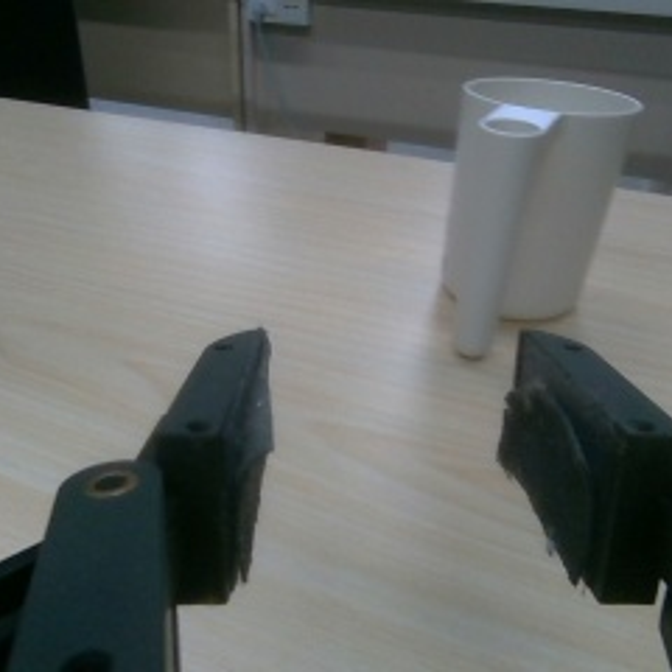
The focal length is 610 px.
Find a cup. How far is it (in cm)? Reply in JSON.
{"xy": [544, 130], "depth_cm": 21.1}
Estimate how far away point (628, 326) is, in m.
0.29
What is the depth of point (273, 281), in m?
0.32
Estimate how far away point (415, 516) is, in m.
0.19
